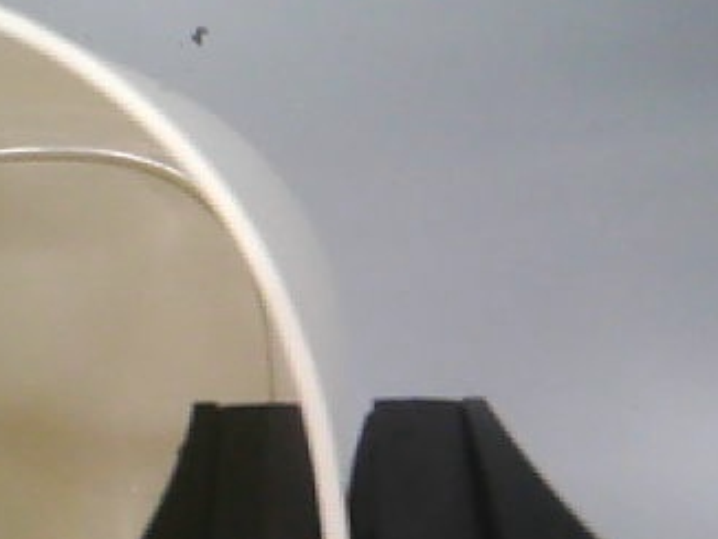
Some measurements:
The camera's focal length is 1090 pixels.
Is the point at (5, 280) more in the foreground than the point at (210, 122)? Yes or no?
Yes.
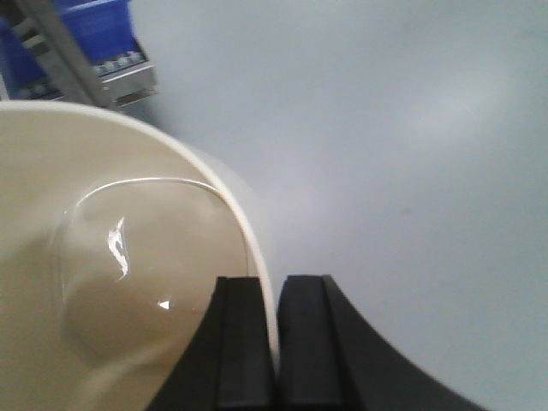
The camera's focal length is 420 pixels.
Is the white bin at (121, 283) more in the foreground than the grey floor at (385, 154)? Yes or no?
Yes.
